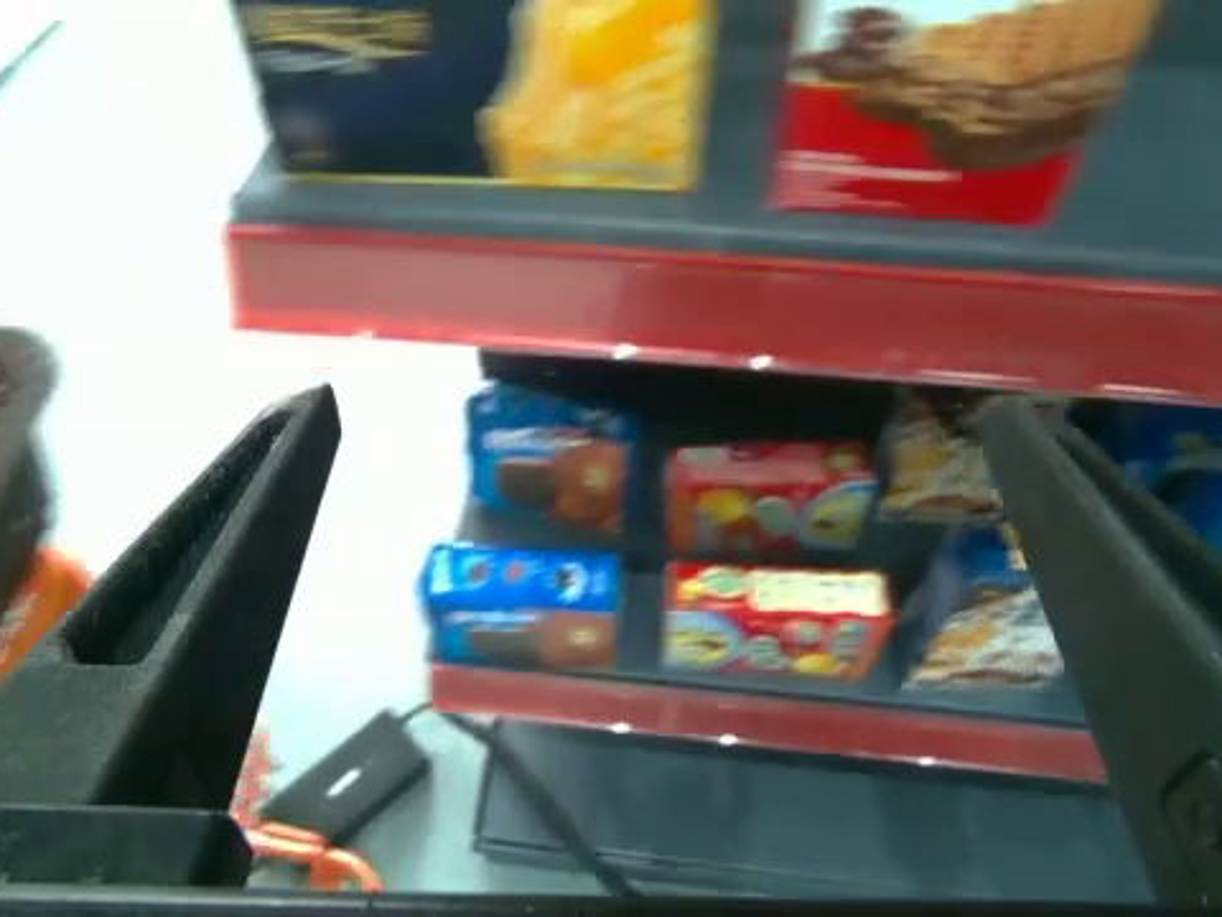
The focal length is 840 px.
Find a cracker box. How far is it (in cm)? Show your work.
Position in the image: (948, 98)
Edge pixels: (782, 112), (1106, 112)
Span in the image = 1106 - 782 = 324 px
Physical span ≈ 10.0 cm
Depth = focal length × physical span / span in the image = 840 × 10.0 / 324 = 25.9 cm
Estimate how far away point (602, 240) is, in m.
0.297
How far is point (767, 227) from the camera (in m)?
0.293
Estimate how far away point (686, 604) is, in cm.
56.6
